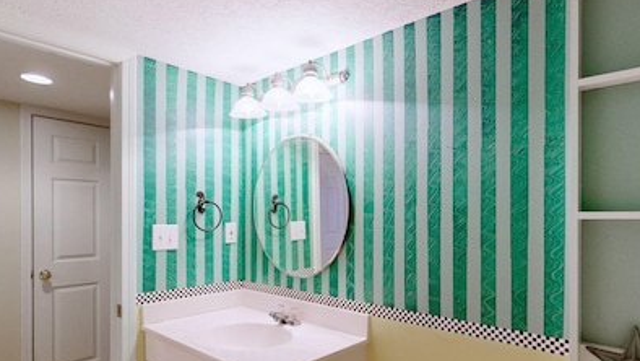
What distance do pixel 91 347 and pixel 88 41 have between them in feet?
7.56

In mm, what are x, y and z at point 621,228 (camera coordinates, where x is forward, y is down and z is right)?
(1033, 140, 877)

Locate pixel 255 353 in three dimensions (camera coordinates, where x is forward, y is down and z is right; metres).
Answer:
(1.43, 0.66, -0.23)

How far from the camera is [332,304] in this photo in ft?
5.68

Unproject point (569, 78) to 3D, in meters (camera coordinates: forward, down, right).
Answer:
(1.10, -0.29, 0.73)

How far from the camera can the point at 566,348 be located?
106cm

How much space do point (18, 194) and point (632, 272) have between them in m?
3.40

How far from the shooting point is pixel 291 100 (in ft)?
6.20

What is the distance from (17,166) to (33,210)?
0.99ft

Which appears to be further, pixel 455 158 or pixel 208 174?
pixel 208 174

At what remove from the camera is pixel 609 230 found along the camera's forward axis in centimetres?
105

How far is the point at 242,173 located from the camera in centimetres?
229

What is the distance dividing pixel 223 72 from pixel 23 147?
5.49ft

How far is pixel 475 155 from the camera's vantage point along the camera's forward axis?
134cm

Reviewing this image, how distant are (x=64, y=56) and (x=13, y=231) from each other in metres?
1.59

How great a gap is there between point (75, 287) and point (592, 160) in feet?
10.8

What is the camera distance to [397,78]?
63.0 inches

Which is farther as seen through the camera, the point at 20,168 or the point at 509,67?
the point at 20,168

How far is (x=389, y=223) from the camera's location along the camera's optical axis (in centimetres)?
157

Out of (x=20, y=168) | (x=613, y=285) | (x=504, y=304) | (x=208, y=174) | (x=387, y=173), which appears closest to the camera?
(x=613, y=285)

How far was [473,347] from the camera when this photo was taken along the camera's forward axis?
1261mm

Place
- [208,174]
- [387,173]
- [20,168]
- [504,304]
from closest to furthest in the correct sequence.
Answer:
[504,304]
[387,173]
[208,174]
[20,168]

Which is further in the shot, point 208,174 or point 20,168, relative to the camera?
point 20,168
